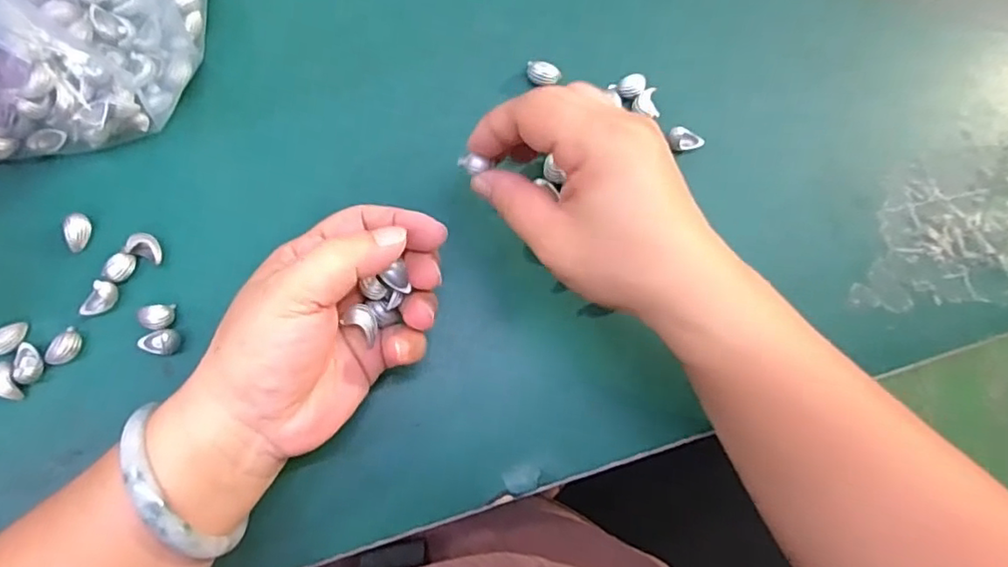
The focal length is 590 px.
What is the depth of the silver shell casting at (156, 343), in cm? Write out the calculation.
Opposite edges: (137, 346), (182, 338)
Actual size ≈ 2.3 cm
Size in the image = √((182 - 137)² + (346 - 338)²) = 46 px
Depth = focal length × actual size / size in the image = 590 × 2.3 / 46 = 29.5 cm
